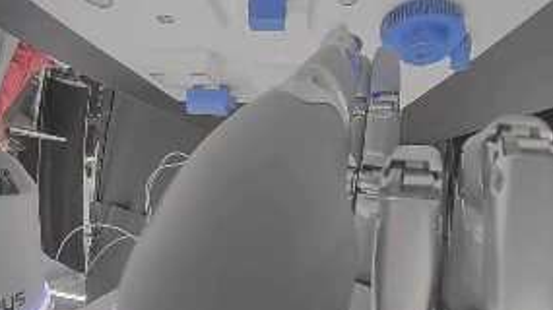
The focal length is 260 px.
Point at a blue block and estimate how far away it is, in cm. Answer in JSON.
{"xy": [268, 4], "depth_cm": 14.5}
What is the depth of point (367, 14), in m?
0.182
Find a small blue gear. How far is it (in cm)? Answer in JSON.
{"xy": [429, 30], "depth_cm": 16.0}
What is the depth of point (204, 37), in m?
0.220
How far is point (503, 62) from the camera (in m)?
0.219
